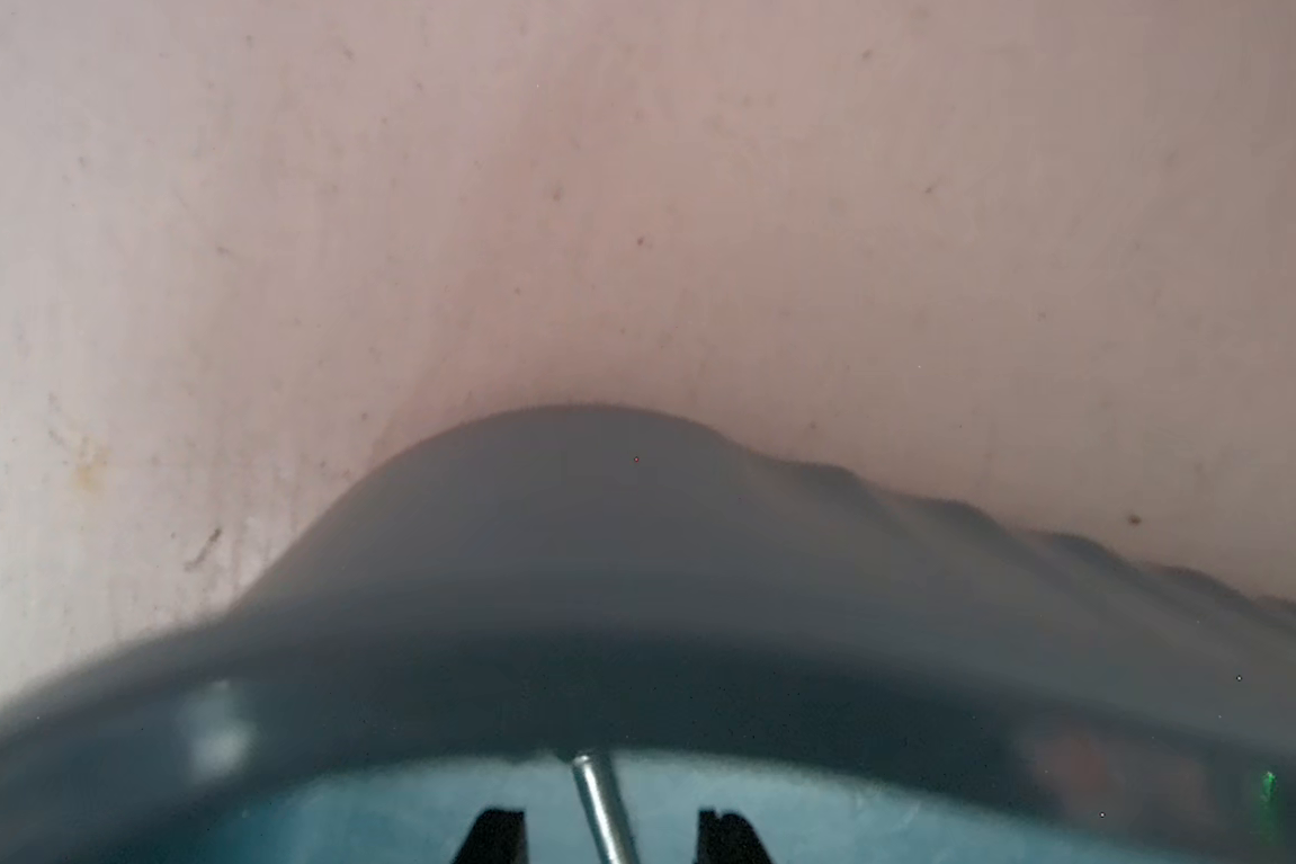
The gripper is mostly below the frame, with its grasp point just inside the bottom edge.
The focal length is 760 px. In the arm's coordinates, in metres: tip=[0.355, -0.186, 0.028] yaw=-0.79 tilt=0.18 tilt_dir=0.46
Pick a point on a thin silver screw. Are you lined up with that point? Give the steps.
Thin silver screw: pixel (607, 837)
Spot straight below the gripper: (598, 767)
Gap right in the picture ~ 0.001 m
Gap up in the picture ~ -0.013 m
Picture right, in the arm's axes = (cos(yaw), sin(yaw)) = (cos(-0.79), sin(-0.79)) = (0.704, -0.710)
Picture up, in the arm's axes = (-sin(yaw), cos(yaw)) = (0.710, 0.704)
Move = gap right * picture right + gap up * picture up = 0.001 * (0.704, -0.710) + (-0.013) * (0.710, 0.704) = (-0.009, -0.010) m
Goal = tip + move = (0.355, -0.186) + (-0.009, -0.010) = (0.346, -0.196) m
Distance to move = sqrt((-0.009)**2 + (-0.010)**2) = 0.013 m
Lined up (within 0.02 m)? 0.013 < 0.02, so yes
